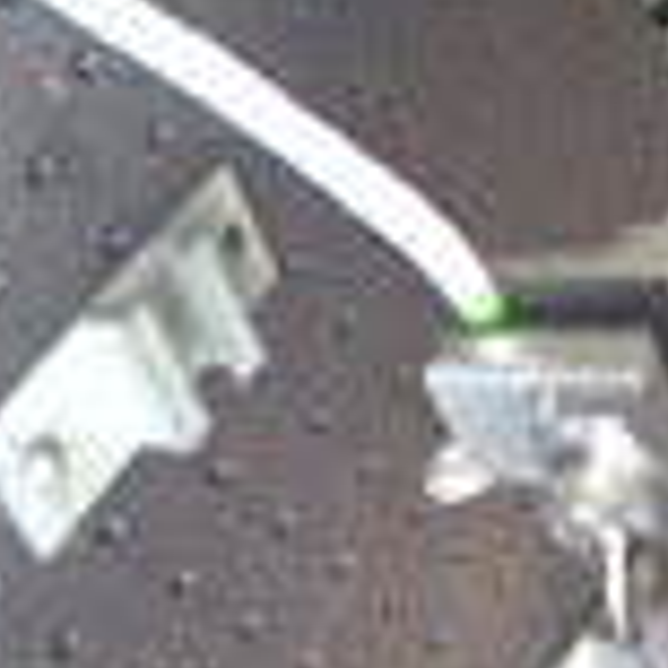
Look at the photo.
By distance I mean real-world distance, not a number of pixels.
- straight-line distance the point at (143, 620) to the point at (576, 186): 21 cm.
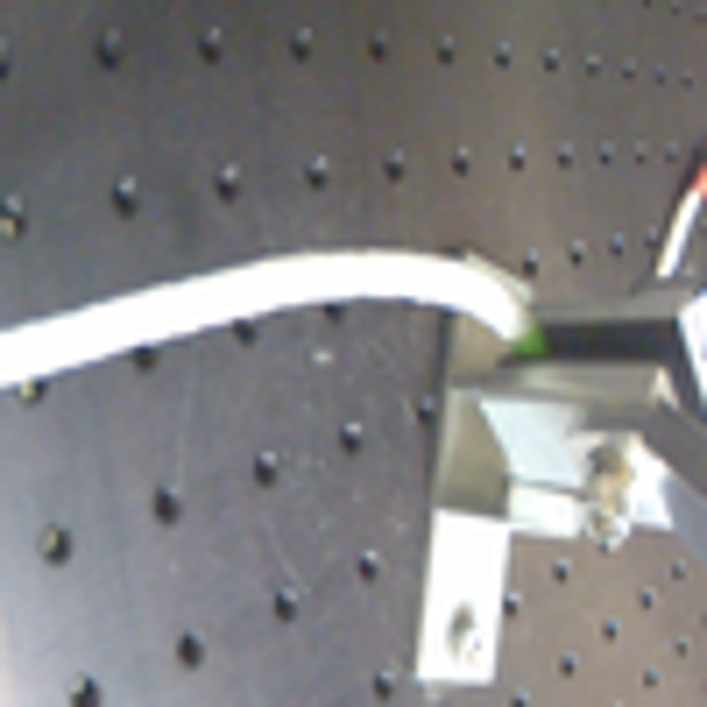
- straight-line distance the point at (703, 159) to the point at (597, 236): 9 cm.
